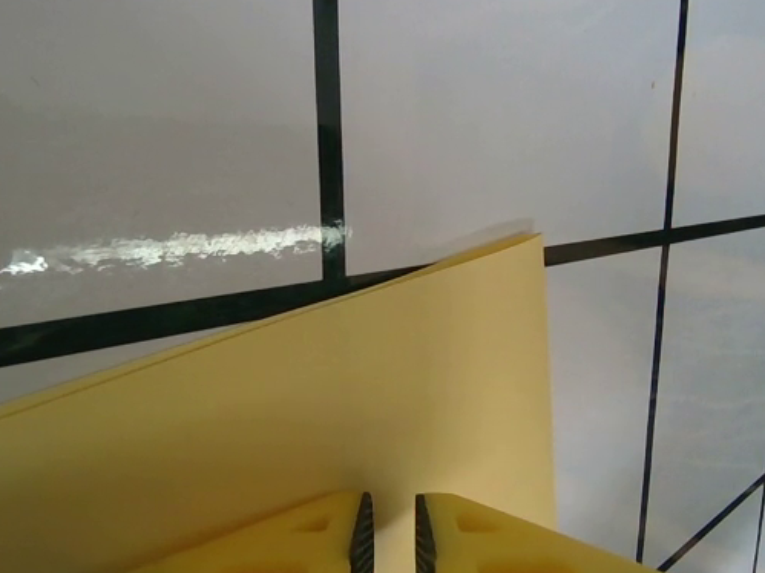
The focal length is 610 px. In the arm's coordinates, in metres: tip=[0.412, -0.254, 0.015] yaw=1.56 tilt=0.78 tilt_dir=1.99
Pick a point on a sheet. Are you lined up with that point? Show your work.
Sheet: pixel (282, 405)
Going straight down, the gripper lands at: (377, 510)
Error right in the image ≈ -0.016 m
Error up in the image ≈ 0.021 m
Image right, in the arm's axes = (cos(yaw), sin(yaw)) = (cos(1.56), sin(1.56)) = (0.011, 1.000)
Image up, in the arm's axes = (-sin(yaw), cos(yaw)) = (-1.000, 0.011)
Move = error right × image right + error up × image up = -0.016 × (0.011, 1.000) + 0.021 × (-1.000, 0.011) = (-0.021, -0.016) m
New position = tip + move = (0.412, -0.254) + (-0.021, -0.016) = (0.391, -0.270) m
Distance to move = √((-0.021)² + (-0.016)²) = 0.026 m
Lined up (within 0.02 m)? 0.026 ≥ 0.02, so no
